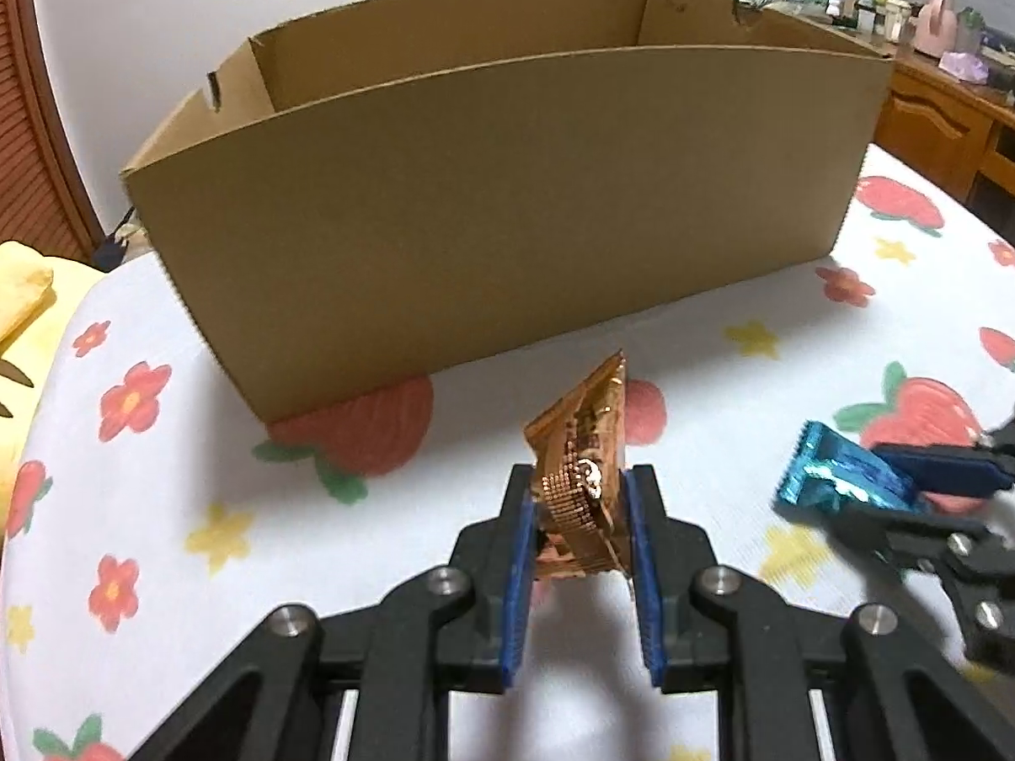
Put a dot at the midpoint of the brown-gold snack packet @ column 578, row 440 and the blue packet @ column 830, row 470: is the brown-gold snack packet @ column 578, row 440 to the dot's right or left?
A: left
B: right
Answer: A
If the arm reached for the image centre instead of the blue packet @ column 830, row 470, which way would it be off from the blue packet @ column 830, row 470, right or left?
A: left
B: right
Answer: A
When sorting by increasing size, is it an error if the brown-gold snack packet @ column 578, row 440 comes earlier than the cardboard box @ column 400, row 185?
A: no
B: yes
Answer: A
If you resized a life-size image of the brown-gold snack packet @ column 578, row 440 to match the actual dimensions of the cardboard box @ column 400, row 185, would you be shrinking it?
A: no
B: yes
Answer: A
